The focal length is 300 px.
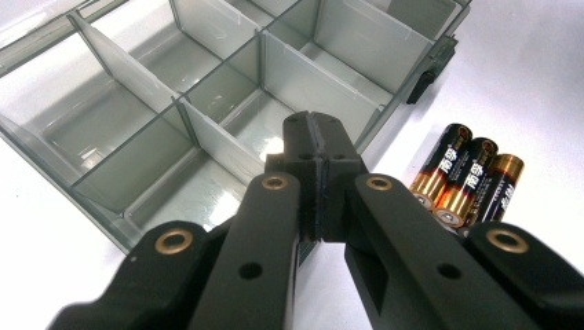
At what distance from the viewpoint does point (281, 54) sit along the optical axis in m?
0.133

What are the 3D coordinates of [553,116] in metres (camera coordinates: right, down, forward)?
(0.160, -0.030, 0.181)

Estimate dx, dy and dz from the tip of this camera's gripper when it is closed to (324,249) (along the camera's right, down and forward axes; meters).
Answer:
(0.010, 0.043, 0.029)

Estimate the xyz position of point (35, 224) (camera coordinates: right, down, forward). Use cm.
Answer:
(-11.3, 2.6, 13.0)

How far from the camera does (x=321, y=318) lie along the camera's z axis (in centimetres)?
12.5

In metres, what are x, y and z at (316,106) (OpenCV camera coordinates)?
(0.012, -0.029, 0.147)

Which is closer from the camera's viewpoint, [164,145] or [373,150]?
[164,145]

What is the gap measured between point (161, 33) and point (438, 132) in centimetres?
17.2

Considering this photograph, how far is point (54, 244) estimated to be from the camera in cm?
12.8

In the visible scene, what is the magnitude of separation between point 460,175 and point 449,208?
1.8cm

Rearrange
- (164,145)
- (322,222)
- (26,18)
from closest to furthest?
(322,222), (164,145), (26,18)

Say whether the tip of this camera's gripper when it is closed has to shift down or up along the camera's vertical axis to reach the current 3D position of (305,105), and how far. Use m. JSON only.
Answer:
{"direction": "up", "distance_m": 0.026}

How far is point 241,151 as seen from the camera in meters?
0.110

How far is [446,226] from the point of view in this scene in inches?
5.63

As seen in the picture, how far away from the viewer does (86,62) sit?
0.542 feet

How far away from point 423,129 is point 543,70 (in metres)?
0.106

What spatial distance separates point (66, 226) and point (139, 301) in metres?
0.116

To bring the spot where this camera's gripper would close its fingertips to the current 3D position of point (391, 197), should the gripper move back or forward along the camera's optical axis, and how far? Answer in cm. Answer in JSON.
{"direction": "back", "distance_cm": 3.8}

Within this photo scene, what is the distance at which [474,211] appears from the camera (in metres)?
0.138

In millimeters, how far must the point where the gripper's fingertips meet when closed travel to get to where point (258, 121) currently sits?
60

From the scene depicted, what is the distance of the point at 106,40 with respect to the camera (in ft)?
0.404

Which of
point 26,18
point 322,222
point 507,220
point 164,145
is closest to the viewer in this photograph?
point 322,222

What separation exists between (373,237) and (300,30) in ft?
0.447

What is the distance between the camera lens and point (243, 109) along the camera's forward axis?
0.162 meters

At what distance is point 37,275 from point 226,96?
0.359 feet

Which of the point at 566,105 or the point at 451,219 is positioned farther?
the point at 566,105

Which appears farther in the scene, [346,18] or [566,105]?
[566,105]
